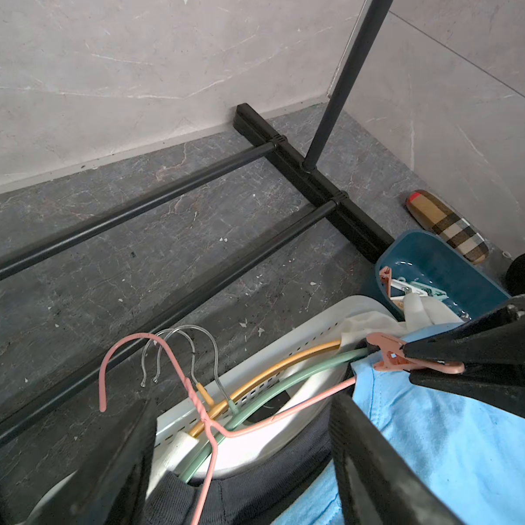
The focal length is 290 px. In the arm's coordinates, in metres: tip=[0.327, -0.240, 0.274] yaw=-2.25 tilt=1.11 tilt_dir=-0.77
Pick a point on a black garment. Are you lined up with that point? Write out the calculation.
Black garment: at (248, 498)
Where the gripper would land if lowered straight down: (208, 451)
Offset right in the picture ≈ 0.032 m
Offset up in the picture ≈ -0.025 m
Picture right, in the arm's axes = (cos(yaw), sin(yaw)) = (cos(-2.25), sin(-2.25)) = (-0.628, -0.778)
Picture up, in the arm's axes = (-sin(yaw), cos(yaw)) = (0.778, -0.628)
Move = offset right × picture right + offset up × picture up = 0.032 × (-0.628, -0.778) + (-0.025) × (0.778, -0.628) = (-0.040, -0.009) m
Goal = tip + move = (0.327, -0.240) + (-0.040, -0.009) = (0.287, -0.249) m
Length of the move = √((-0.040)² + (-0.009)²) = 0.041 m
Lined up (within 0.02 m)? 0.041 ≥ 0.02, so no
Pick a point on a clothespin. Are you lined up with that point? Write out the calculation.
Clothespin: at (393, 362)
Where the gripper would land if lowered straight down: (208, 451)
Offset right in the picture ≈ 0.117 m
Offset up in the picture ≈ 0.046 m
Picture right, in the arm's axes = (cos(yaw), sin(yaw)) = (cos(-2.25), sin(-2.25)) = (-0.628, -0.778)
Picture up, in the arm's axes = (-sin(yaw), cos(yaw)) = (0.778, -0.628)
Move = offset right × picture right + offset up × picture up = 0.117 × (-0.628, -0.778) + 0.046 × (0.778, -0.628) = (-0.038, -0.120) m
Goal = tip + move = (0.327, -0.240) + (-0.038, -0.120) = (0.289, -0.360) m
Length of the move = √((-0.038)² + (-0.120)²) = 0.126 m
Lined up (within 0.02 m)? 0.126 ≥ 0.02, so no
